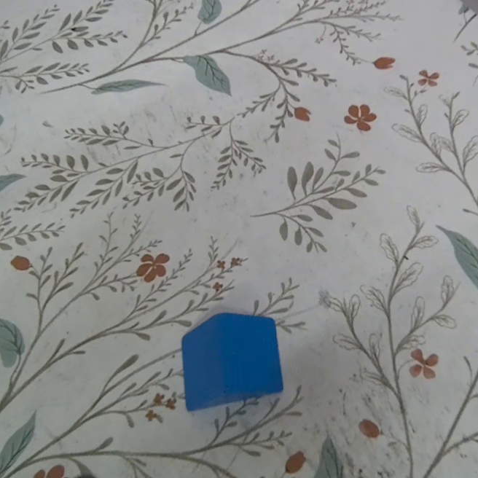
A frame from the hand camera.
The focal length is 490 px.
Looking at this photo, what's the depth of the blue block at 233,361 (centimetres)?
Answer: 18.8 cm
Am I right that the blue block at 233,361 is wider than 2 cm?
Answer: yes
